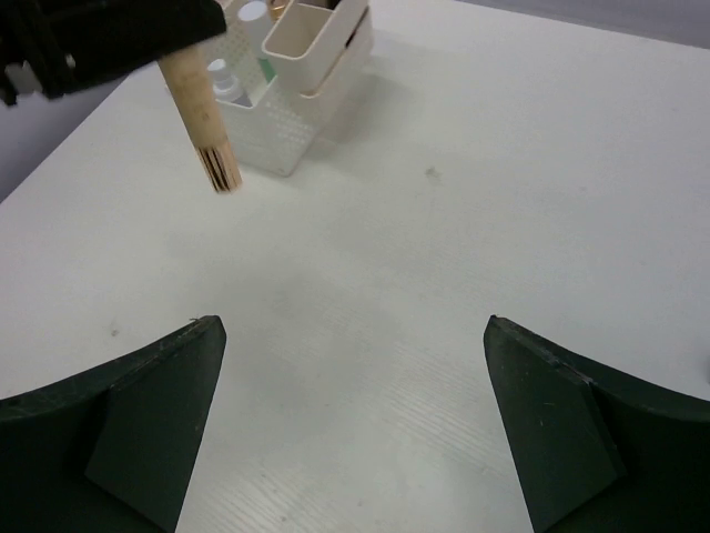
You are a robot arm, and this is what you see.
Q1. Depth check: which is nearer the camera, the surface at [179, 177] or the surface at [220, 460]?
[A] the surface at [220, 460] [B] the surface at [179, 177]
A1. A

Q2. depth of the surface at [630, 147] relative to the surface at [108, 436], how much more
[A] 9.9 cm [B] 14.8 cm [C] 32.8 cm [D] 22.0 cm
A2. C

Q3. the depth at the surface at [372, 473]?
[A] 71.7 cm [B] 32.8 cm
A3. B

Q4. What's the z-distance of the surface at [49, 422] from the camera?
[A] 13.9 cm [B] 6.7 cm
A4. B

